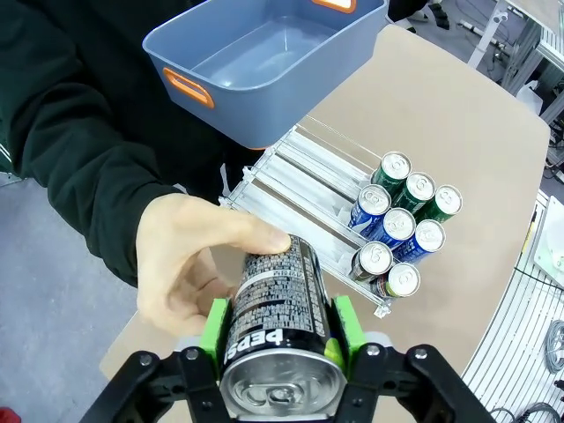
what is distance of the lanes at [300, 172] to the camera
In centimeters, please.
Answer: 64.7 cm.
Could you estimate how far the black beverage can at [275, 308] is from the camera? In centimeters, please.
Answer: 12.9 cm.
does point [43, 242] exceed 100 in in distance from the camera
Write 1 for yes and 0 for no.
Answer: 0
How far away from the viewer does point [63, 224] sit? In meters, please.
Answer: 1.590 m.
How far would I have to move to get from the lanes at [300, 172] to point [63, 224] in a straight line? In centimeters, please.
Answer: 166.3 cm.
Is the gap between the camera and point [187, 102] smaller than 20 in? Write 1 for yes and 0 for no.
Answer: 1
